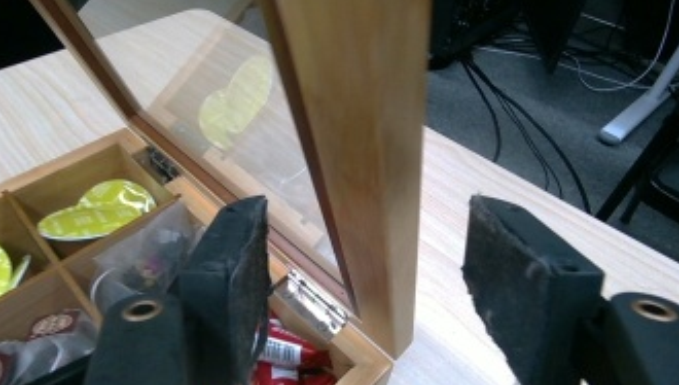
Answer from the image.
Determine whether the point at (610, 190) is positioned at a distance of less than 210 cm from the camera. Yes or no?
Yes.
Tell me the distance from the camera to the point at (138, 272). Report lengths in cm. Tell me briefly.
Depth: 22.4 cm.
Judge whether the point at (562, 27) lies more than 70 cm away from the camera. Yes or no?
Yes.
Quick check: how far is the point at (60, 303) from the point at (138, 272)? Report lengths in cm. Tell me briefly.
4.1 cm or so.
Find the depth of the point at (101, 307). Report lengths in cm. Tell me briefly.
20.7 cm.
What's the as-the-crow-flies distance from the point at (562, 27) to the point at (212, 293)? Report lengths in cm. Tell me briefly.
Best guess: 171.4 cm.
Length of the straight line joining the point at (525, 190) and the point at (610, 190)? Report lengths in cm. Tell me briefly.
About 115.3 cm, straight-line.
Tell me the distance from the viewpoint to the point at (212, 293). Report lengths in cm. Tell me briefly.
About 6.7 cm.
